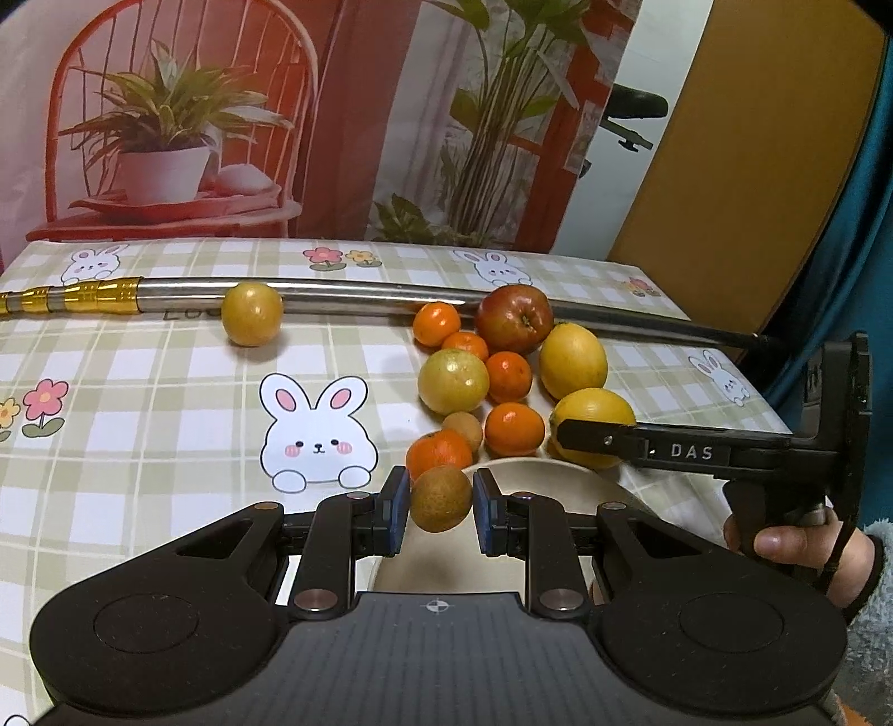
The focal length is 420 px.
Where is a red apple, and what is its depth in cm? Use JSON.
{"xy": [513, 319], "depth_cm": 31.1}
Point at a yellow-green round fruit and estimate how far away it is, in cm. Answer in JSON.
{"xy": [454, 379], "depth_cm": 26.5}
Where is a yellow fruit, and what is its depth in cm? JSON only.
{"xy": [572, 354], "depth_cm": 29.7}
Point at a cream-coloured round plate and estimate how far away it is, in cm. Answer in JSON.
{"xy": [445, 563], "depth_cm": 19.9}
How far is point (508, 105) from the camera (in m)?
0.566
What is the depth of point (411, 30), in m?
0.433
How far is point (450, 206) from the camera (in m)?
0.678
